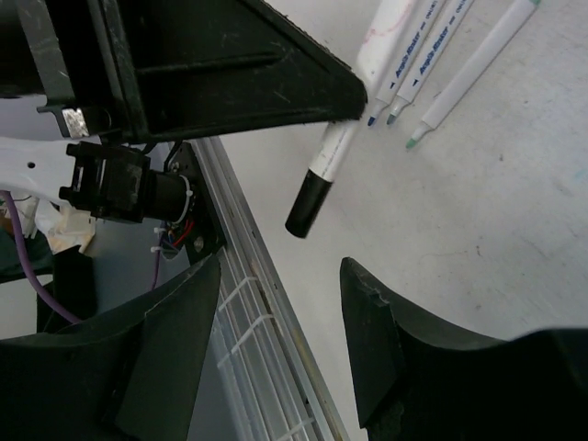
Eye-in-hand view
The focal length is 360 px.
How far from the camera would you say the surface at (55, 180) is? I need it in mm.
359 millimetres
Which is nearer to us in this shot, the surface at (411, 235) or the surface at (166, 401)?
the surface at (166, 401)
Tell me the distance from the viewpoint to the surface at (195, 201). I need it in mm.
468 millimetres
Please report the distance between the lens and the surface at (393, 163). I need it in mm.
269 millimetres
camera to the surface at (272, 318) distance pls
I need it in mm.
350 millimetres
